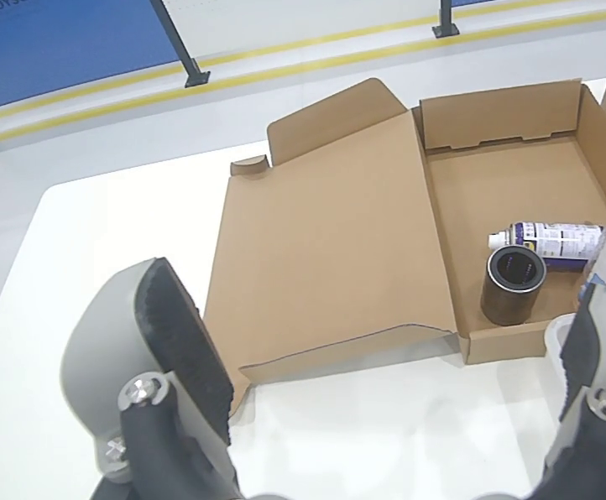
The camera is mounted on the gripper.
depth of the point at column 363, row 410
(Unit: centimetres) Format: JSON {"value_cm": 37}
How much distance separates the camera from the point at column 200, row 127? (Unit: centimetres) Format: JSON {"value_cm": 222}
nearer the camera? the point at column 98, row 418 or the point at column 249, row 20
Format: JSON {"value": "point at column 98, row 418"}
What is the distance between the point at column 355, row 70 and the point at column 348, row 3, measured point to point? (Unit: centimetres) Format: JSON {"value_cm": 39}
